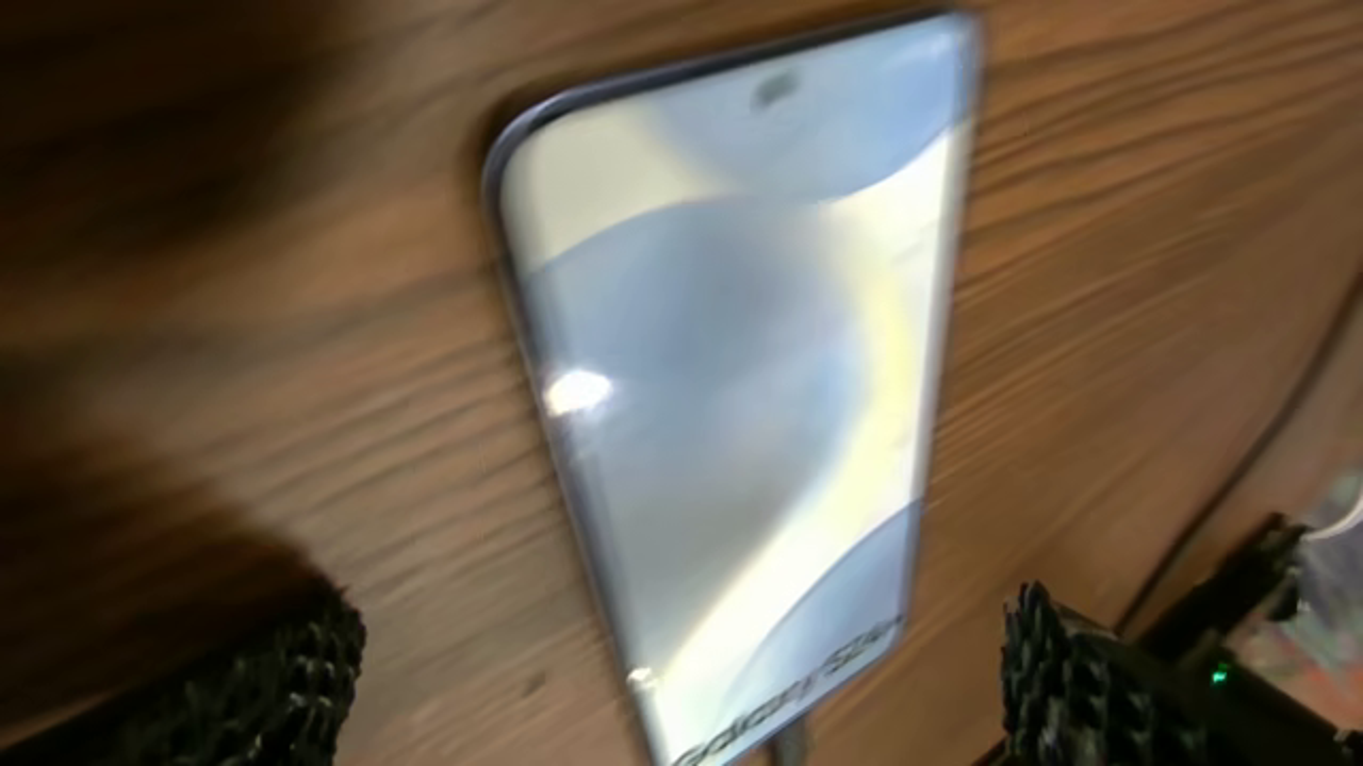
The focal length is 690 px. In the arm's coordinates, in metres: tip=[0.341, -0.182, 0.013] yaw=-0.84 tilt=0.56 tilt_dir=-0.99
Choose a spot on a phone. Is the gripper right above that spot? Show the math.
Phone: at (727, 188)
Where the gripper would land: (589, 511)
Gap right in the image ≈ 0.023 m
Gap up in the image ≈ 0.052 m
Image right, in the arm's axes = (cos(yaw), sin(yaw)) = (cos(-0.84), sin(-0.84)) = (0.667, -0.745)
Image up, in the arm's axes = (-sin(yaw), cos(yaw)) = (0.745, 0.667)
Move = gap right × image right + gap up × image up = 0.023 × (0.667, -0.745) + 0.052 × (0.745, 0.667) = (0.054, 0.018) m
New position = tip + move = (0.341, -0.182) + (0.054, 0.018) = (0.395, -0.164) m
Distance to move = √(0.054² + 0.018²) = 0.057 m
Lined up (within 0.02 m)? 0.057 ≥ 0.02, so no
